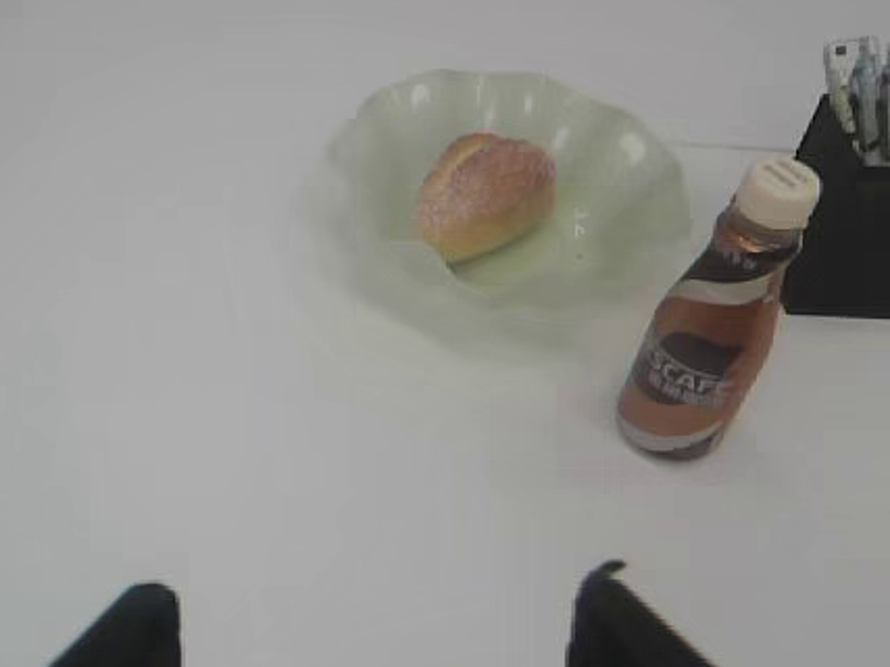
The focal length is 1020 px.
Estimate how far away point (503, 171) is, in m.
0.611
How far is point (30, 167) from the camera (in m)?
0.674
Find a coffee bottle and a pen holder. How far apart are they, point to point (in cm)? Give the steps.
Coffee bottle: pixel (711, 334), depth: about 48.0 cm
Pen holder: pixel (878, 230), depth: about 58.3 cm
Offset across the image: about 14.3 cm
Depth offset = 58.3 - 48.0 = 10.3 cm
Straight-line distance = sqrt(offset across the image^2 + depth offset^2) = sqrt(14.3^2 + 10.3^2) = 17.6 cm
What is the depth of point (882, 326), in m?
0.627
